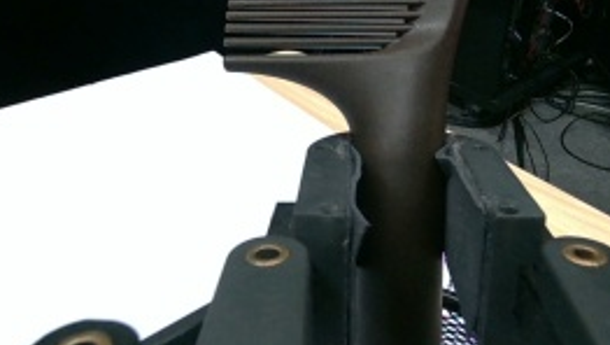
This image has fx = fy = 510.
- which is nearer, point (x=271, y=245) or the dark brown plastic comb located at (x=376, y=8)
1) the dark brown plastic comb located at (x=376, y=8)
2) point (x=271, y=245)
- 2
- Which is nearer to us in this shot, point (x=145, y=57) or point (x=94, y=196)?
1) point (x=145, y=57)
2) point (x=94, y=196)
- 2
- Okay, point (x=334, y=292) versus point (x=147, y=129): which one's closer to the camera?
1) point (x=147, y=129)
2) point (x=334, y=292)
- 2
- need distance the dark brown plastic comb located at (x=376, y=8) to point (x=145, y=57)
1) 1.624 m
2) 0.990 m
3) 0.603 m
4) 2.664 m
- 3
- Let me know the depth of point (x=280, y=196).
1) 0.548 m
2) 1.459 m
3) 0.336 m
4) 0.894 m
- 3
